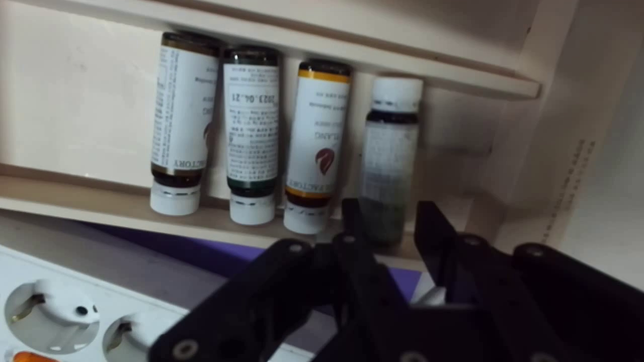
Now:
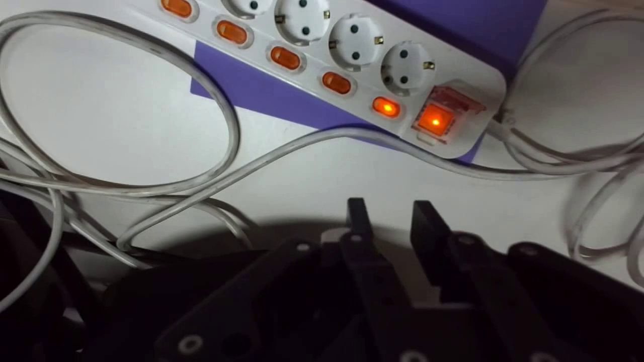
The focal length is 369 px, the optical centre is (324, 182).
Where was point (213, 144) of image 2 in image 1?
out of view
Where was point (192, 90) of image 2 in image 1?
out of view
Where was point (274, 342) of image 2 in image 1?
on the gripper
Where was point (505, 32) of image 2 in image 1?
hidden
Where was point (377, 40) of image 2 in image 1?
hidden
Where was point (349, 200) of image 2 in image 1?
moved
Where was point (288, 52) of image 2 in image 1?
[38, 360]
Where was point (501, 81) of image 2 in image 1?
out of view
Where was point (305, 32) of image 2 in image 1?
[81, 310]
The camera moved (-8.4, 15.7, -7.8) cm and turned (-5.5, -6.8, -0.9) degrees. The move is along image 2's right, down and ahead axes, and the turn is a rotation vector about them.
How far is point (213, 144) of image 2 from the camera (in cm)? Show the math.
In image 1: out of view, so can't triangulate
Depth by eye ~ 33.9 cm
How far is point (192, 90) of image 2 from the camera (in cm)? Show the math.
In image 1: out of view, so can't triangulate
Depth by eye ~ 31.9 cm
